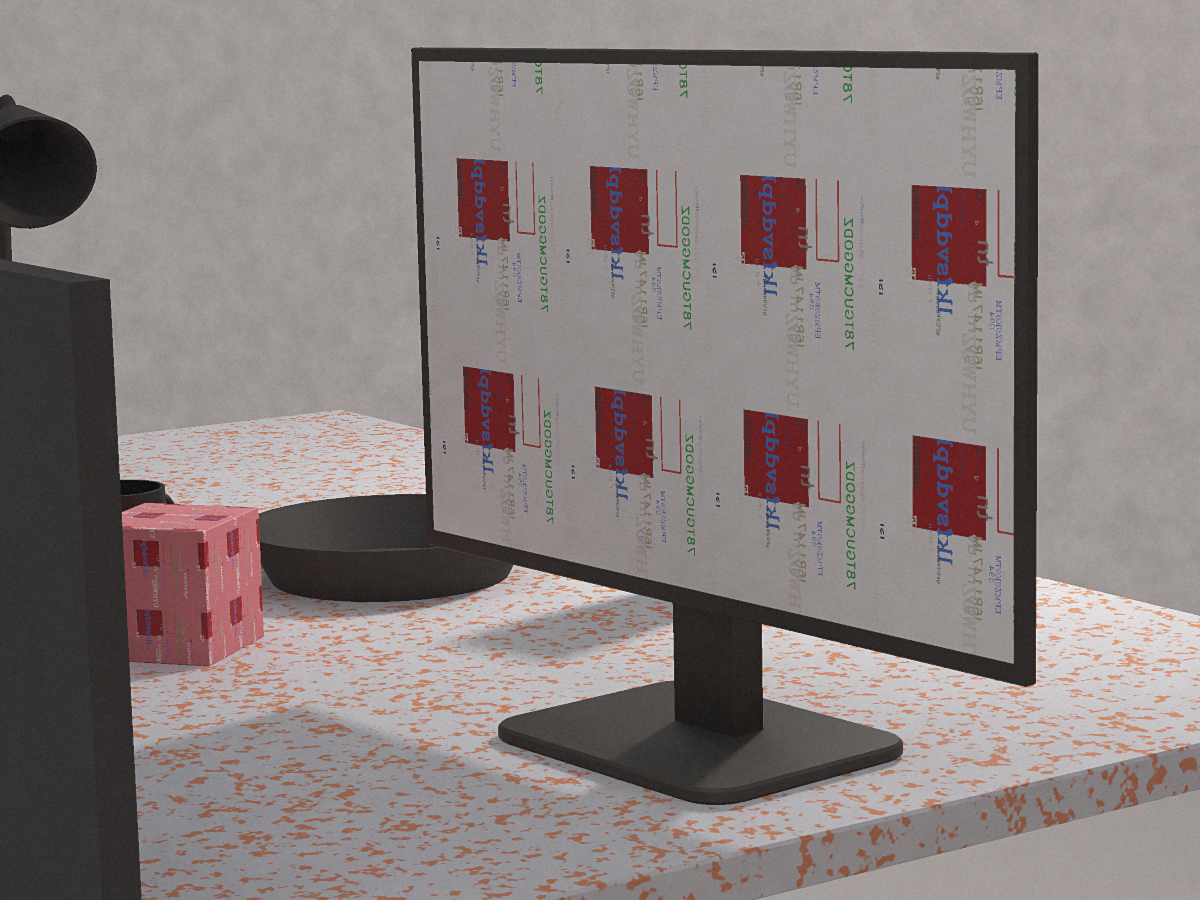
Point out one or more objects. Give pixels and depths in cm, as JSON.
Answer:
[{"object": "pan", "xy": [366, 568], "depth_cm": 213.9}, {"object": "box", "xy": [191, 582], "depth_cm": 195.9}]

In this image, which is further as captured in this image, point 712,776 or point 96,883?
point 712,776

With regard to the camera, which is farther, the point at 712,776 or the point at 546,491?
the point at 546,491

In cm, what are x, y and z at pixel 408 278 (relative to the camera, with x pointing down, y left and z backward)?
(-32.4, 36.2, -526.0)

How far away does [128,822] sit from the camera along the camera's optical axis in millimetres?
1304

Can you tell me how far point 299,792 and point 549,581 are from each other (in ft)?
1.934

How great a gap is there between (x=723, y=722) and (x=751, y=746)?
1.31 inches

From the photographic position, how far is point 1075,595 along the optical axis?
6.984 ft

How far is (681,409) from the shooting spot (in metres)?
1.701

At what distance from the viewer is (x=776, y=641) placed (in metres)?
2.003

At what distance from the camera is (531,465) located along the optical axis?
5.986ft

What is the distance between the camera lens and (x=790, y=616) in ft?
5.409

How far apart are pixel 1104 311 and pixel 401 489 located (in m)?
2.396

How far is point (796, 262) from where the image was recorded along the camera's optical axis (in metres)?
1.606

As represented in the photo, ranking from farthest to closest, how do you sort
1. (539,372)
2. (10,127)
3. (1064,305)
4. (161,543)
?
(1064,305)
(10,127)
(161,543)
(539,372)

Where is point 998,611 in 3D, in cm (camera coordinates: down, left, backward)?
(8.8, -21.7, -151.7)

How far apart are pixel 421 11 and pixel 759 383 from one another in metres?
3.625

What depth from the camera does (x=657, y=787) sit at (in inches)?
64.41
